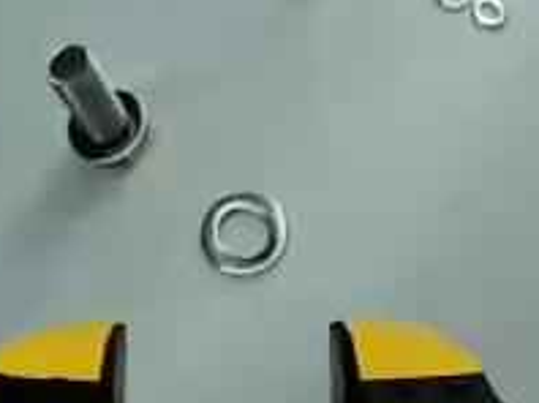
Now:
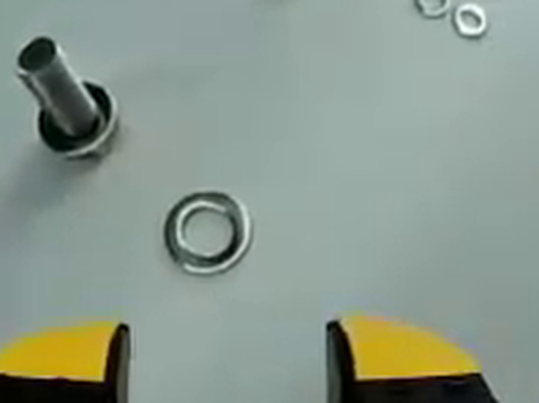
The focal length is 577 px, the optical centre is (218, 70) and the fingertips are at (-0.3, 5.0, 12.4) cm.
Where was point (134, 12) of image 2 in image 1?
[156, 16]
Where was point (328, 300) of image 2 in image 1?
[345, 301]
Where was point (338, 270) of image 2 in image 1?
[367, 270]
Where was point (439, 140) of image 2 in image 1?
[464, 133]
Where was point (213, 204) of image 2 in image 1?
[248, 206]
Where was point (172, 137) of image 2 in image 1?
[201, 139]
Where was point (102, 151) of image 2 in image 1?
[133, 157]
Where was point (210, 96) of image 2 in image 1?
[238, 98]
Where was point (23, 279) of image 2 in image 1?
[54, 288]
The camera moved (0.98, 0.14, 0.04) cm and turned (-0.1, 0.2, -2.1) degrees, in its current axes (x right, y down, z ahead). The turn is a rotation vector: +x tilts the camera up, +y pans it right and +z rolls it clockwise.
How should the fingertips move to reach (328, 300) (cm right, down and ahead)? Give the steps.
Same point in image 1: (345, 301)
Lens distortion: too large to triangulate
Depth by eye ≈ 20.8 cm
Right of the camera ≈ 4.2 cm
Down from the camera ≈ 8.9 cm
From the fingertips = (right, down, depth) - fingertips = (4.2, 8.9, 20.8) - (-0.3, 5.0, 12.4) = (4.5, 3.9, 8.4) cm
Would the fingertips close on that exact spot? no
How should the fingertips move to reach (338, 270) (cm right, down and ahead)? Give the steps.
Same point in image 1: (367, 270)
Lens distortion: too large to triangulate
Depth by eye ≈ 21.4 cm
Right of the camera ≈ 4.7 cm
Down from the camera ≈ 7.9 cm
From the fingertips = (right, down, depth) - fingertips = (4.7, 7.9, 21.4) - (-0.3, 5.0, 12.4) = (5.0, 2.9, 9.0) cm
Would the fingertips close on that exact spot? no
